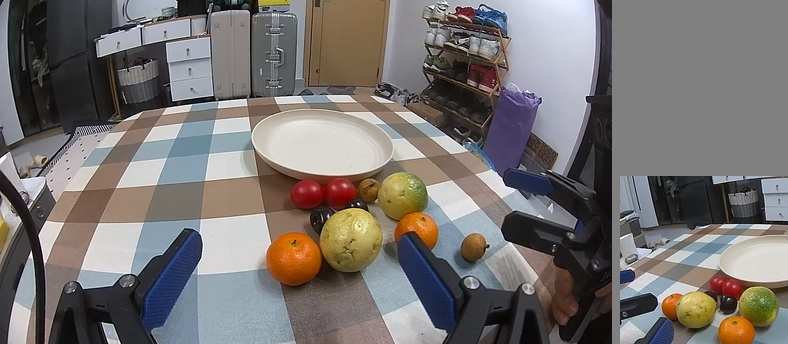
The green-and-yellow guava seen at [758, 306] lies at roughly 0.18 m from the camera.
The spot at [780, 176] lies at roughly 1.57 m from the camera.
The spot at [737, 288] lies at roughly 0.25 m from the camera.
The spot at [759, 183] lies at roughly 2.03 m from the camera.
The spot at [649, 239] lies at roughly 2.91 m from the camera.
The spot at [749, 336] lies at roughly 0.17 m from the camera.
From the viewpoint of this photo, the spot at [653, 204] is 3.08 m away.
